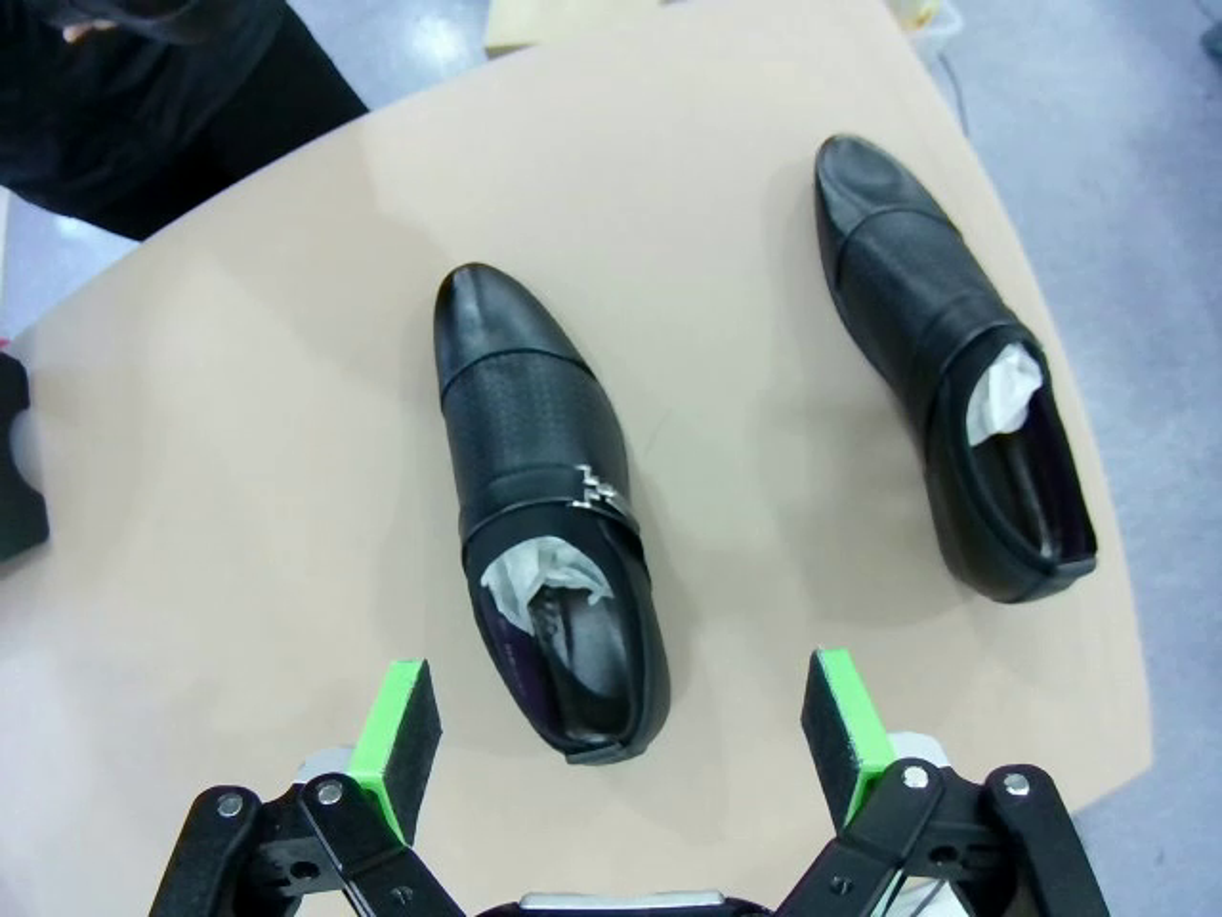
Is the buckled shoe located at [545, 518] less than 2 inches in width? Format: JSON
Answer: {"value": false}
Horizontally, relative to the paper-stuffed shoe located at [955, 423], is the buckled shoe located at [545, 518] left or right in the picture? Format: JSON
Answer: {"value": "left"}
